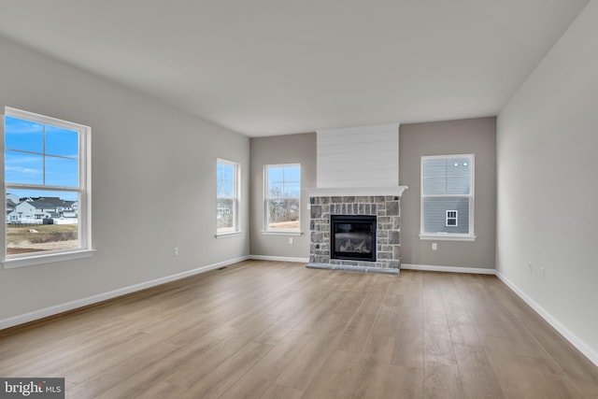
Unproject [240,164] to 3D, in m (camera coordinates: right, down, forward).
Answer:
(-1.25, -0.74, 7.11)

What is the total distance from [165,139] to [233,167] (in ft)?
6.75

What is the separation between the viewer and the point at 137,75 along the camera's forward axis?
3982 millimetres

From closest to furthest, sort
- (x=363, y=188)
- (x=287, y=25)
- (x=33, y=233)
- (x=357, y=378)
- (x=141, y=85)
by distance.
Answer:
1. (x=357, y=378)
2. (x=287, y=25)
3. (x=33, y=233)
4. (x=141, y=85)
5. (x=363, y=188)

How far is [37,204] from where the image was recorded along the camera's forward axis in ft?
11.5

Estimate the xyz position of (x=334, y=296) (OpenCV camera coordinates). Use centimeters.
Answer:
(46, 128, 439)

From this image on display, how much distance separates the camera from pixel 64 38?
3119mm

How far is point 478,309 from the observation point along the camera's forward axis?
3.85m

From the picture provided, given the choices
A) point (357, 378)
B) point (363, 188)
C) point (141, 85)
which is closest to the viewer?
point (357, 378)

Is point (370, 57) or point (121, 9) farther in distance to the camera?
point (370, 57)

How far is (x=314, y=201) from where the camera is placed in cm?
684

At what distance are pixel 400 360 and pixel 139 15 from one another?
136 inches

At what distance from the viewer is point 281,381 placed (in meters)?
2.24

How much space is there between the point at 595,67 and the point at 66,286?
530 centimetres

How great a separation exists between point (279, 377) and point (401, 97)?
399 cm

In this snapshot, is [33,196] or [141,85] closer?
[33,196]

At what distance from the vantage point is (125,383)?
86.6 inches

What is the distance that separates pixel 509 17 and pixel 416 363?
2890mm

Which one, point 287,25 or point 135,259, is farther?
point 135,259

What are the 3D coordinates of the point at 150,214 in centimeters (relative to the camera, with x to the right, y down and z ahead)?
(-213, 22, 480)

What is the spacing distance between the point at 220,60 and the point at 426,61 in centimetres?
222

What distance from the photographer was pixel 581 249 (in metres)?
2.75

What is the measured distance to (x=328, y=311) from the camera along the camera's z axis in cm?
376
